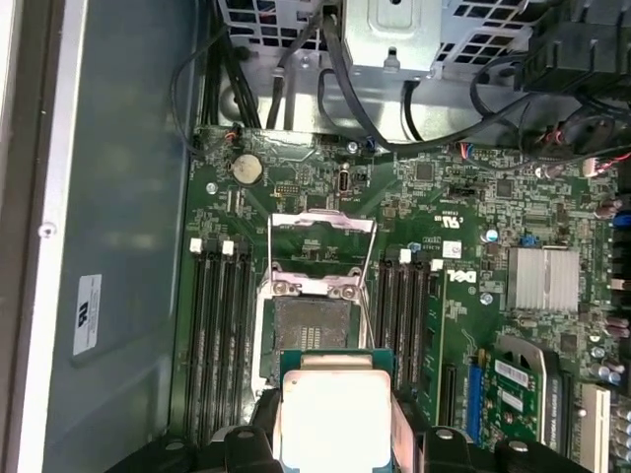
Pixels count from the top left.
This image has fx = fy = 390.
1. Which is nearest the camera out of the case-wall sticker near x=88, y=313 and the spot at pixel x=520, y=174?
the case-wall sticker near x=88, y=313
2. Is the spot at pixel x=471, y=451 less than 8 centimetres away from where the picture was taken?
no
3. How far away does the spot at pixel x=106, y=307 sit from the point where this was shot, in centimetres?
16.9 centimetres
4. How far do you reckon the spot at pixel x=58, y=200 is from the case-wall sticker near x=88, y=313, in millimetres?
57 millimetres
